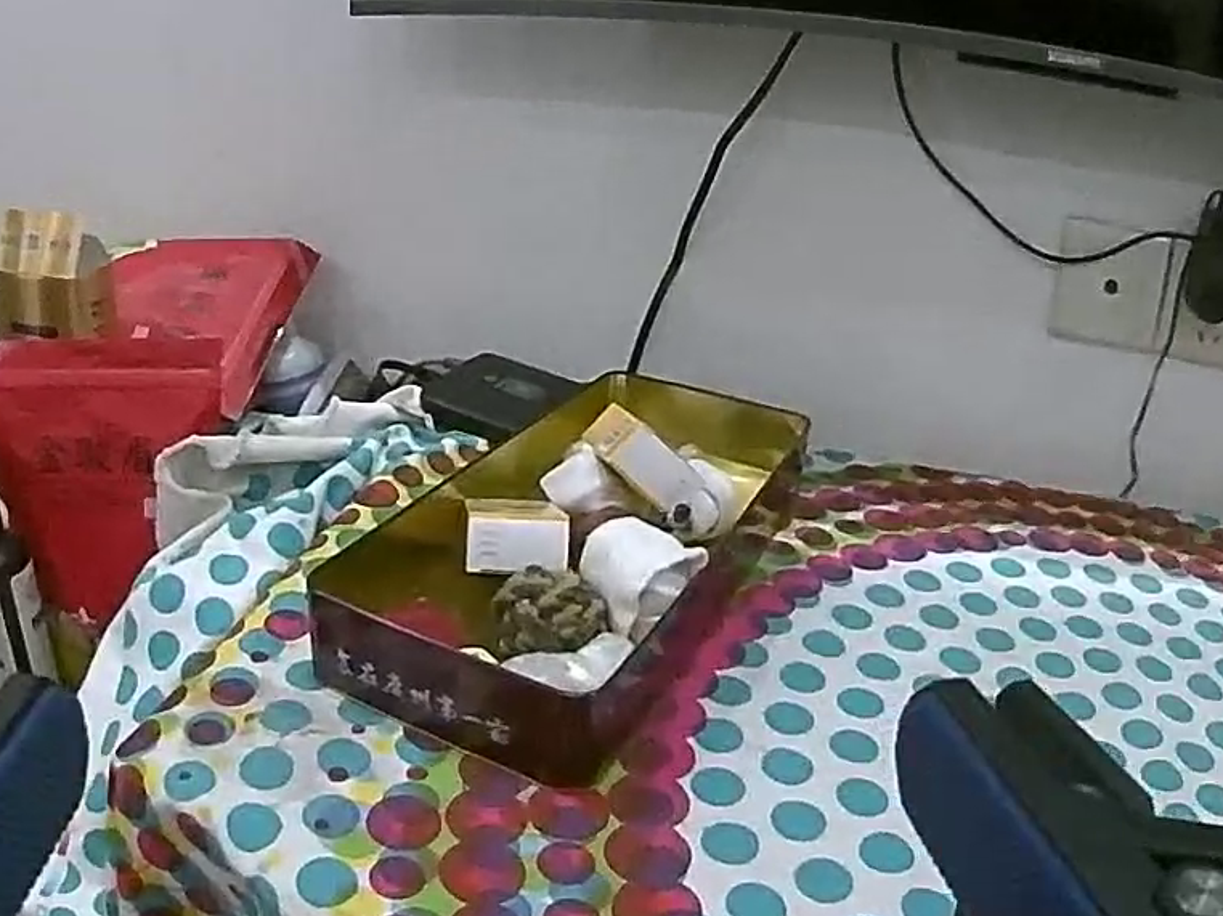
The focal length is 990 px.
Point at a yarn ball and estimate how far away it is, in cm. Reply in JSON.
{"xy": [546, 613], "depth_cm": 44.5}
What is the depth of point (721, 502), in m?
0.585
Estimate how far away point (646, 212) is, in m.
0.723
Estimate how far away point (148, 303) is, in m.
0.781
